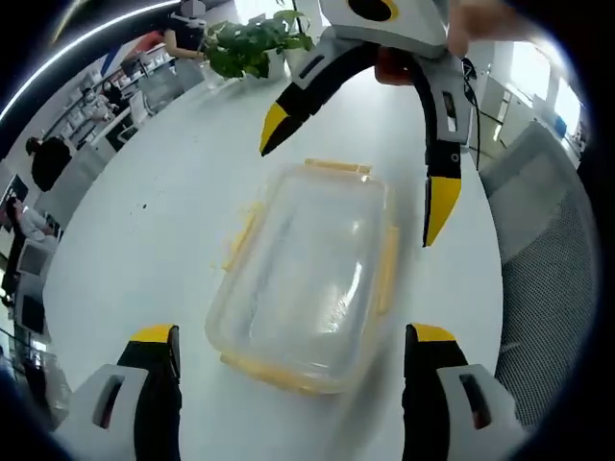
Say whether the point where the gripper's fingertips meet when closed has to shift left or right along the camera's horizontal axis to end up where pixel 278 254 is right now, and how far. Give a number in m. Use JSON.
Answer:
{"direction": "left", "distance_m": 0.023}

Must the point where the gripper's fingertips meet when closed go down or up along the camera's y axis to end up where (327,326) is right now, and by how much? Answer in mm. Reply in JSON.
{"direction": "down", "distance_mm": 36}

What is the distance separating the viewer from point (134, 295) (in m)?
0.21

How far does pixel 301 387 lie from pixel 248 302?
3.98 inches

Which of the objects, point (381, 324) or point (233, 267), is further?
point (233, 267)

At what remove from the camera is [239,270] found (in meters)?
0.21

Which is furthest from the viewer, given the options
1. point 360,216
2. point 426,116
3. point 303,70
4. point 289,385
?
point 360,216

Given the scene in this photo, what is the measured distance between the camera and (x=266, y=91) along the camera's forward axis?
0.50m

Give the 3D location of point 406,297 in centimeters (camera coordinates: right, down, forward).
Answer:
(10.4, 6.4, 17.5)

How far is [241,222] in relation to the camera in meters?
0.25

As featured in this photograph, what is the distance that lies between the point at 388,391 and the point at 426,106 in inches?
9.02

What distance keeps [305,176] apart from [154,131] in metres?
0.70

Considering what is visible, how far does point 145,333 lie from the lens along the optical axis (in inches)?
2.82

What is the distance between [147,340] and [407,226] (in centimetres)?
25.5

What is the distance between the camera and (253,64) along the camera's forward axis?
18.28 inches

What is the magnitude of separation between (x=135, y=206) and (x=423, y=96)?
1.581 ft

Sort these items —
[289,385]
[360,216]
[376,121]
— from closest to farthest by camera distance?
[289,385] → [360,216] → [376,121]

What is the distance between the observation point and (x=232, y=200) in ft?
0.89

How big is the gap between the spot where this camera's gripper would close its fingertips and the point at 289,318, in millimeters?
67

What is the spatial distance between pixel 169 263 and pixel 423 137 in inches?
18.41

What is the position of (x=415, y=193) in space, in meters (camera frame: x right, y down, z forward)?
(0.152, -0.053, 0.237)

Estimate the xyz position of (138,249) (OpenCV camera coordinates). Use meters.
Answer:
(-0.269, 0.027, 0.256)

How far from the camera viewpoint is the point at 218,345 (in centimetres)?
17.3

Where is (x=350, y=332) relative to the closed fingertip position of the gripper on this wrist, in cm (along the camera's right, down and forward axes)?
(4.7, 4.1, 4.3)

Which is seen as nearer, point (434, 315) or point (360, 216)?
point (434, 315)

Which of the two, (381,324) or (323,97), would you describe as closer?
(323,97)

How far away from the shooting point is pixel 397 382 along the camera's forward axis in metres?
0.13
